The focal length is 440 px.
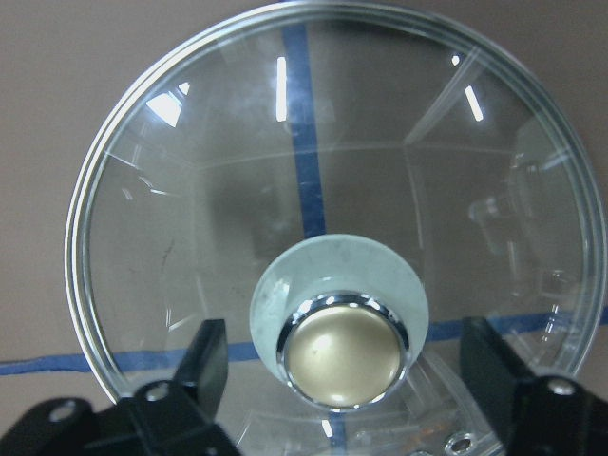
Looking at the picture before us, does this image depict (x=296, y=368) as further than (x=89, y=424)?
Yes

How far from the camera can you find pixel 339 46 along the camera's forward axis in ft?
0.616

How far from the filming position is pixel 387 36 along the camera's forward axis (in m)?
0.187

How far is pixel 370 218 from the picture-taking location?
0.205 m

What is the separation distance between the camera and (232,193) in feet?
0.668

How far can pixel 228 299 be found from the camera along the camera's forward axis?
0.216 m

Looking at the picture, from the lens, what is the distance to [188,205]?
205 millimetres

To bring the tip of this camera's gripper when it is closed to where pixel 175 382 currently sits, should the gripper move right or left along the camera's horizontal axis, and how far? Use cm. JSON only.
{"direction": "left", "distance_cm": 4.5}

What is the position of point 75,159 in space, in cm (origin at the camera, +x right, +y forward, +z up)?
(-10.7, 20.1, 3.1)

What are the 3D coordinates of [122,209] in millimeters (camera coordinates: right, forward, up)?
(-88, 205, 8)

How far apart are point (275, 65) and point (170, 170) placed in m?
0.066

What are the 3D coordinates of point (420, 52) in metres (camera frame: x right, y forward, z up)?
(0.046, 0.188, 0.074)

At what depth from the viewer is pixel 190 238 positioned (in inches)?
8.23

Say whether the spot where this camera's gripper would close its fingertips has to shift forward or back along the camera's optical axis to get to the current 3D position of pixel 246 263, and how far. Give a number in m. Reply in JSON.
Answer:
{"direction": "forward", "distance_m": 0.052}

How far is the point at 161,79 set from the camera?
0.628 ft

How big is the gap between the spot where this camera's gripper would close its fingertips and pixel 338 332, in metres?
0.017

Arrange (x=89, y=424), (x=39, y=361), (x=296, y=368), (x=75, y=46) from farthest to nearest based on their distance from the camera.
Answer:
(x=39, y=361) > (x=75, y=46) > (x=296, y=368) > (x=89, y=424)

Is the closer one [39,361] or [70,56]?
[70,56]

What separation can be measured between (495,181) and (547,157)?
0.025m

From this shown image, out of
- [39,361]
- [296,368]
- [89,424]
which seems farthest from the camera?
[39,361]

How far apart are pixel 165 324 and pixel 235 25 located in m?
0.143

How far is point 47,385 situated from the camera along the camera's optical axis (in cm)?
22.8

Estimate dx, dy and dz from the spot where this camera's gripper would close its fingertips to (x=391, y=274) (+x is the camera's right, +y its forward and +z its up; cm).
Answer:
(1.8, 0.4, 2.1)

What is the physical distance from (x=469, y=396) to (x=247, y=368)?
11.3 centimetres

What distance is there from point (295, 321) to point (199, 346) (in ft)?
0.111

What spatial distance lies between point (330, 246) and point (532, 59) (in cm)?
11.8
